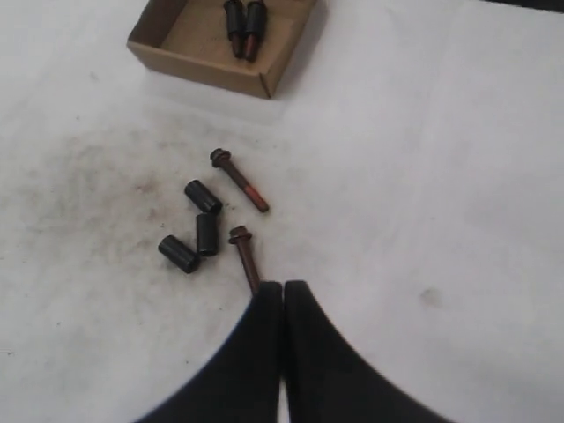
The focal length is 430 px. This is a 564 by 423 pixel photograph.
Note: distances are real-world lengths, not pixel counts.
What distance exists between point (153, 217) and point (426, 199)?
24.2 cm

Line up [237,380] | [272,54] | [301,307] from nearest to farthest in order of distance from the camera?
[237,380] → [301,307] → [272,54]

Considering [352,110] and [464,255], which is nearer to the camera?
[464,255]

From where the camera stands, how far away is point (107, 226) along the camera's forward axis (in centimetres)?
40.4

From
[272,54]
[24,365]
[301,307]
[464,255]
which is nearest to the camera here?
[301,307]

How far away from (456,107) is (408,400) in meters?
0.365

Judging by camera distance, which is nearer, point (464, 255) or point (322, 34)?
point (464, 255)

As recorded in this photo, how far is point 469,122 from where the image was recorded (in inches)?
15.01

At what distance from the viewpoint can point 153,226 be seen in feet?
1.295

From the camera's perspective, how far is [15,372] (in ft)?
1.195

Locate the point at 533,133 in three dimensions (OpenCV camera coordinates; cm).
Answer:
(21.0, -4.9, 36.6)

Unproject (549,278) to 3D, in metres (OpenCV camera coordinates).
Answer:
(0.193, 0.063, 0.317)

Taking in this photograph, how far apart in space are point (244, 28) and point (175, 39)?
8.3 centimetres

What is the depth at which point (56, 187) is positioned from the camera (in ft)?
1.415

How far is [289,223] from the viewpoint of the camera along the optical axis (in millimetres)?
372

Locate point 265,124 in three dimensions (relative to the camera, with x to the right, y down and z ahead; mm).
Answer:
(-17, -65, 418)

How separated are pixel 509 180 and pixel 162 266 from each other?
0.299 metres

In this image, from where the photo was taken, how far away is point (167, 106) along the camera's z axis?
448 millimetres

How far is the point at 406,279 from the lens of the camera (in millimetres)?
335

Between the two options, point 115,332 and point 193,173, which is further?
point 193,173

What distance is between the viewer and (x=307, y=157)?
0.395 meters

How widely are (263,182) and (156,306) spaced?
13.9 centimetres

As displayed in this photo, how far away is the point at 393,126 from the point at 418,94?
4.1cm
